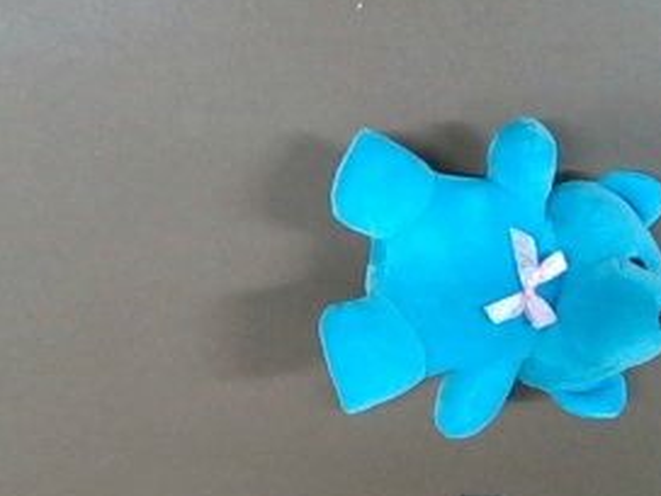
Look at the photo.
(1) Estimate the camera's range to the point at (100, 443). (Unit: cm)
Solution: roughly 57.0 cm
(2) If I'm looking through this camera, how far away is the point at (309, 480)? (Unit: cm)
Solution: roughly 58.1 cm
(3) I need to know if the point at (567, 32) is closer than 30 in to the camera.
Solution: yes
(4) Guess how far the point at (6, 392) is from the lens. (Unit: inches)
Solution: roughly 22.0 in
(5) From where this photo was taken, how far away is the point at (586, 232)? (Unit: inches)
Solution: roughly 21.1 in
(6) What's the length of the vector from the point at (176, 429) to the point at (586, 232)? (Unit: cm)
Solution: roughly 26.4 cm
